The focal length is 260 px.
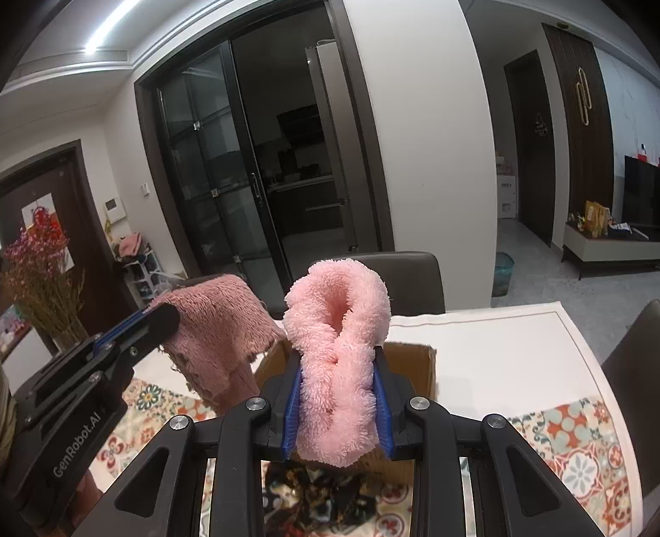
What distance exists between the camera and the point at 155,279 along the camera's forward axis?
1.790 metres

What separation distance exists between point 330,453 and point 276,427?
0.027m

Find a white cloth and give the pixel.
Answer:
(577, 434)

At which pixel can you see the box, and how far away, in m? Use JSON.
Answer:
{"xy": [413, 367], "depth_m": 0.327}

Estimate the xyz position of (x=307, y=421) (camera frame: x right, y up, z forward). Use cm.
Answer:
(-0.9, -5.6, 8.5)

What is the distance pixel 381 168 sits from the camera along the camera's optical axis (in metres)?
1.225

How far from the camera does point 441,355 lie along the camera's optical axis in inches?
18.32

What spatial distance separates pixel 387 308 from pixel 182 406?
0.586 metres

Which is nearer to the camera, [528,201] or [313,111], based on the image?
[528,201]

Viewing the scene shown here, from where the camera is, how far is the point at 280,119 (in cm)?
313.2

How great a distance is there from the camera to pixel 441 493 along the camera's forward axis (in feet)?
0.125

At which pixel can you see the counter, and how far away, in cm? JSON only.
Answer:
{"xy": [501, 346], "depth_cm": 43.5}

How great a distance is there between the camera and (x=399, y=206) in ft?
4.245

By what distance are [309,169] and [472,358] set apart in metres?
3.538

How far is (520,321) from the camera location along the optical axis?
474 mm

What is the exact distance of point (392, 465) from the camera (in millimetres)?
214

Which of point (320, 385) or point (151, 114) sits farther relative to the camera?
point (151, 114)

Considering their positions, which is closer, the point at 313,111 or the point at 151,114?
the point at 151,114

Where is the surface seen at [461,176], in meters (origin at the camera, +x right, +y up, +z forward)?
(0.652, 0.471, 1.135)

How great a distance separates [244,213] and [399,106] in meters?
1.156
